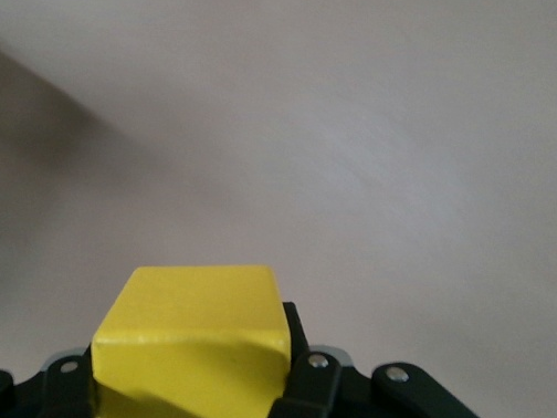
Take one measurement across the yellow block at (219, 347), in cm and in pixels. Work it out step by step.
Real size ≈ 5.0 cm
Opposite edges: (92, 347), (290, 347)
Apparent size = 290 - 92 = 198 px
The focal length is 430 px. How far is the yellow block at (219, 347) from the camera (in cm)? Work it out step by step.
Depth = focal length × real size / apparent size = 430 × 5.0 / 198 = 10.9 cm
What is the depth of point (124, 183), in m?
0.441
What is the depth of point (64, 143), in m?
0.437
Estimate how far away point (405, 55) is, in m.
0.424
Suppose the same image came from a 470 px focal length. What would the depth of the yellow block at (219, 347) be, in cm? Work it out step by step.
Depth = focal length × real size / apparent size = 470 × 5.0 / 198 = 11.9 cm
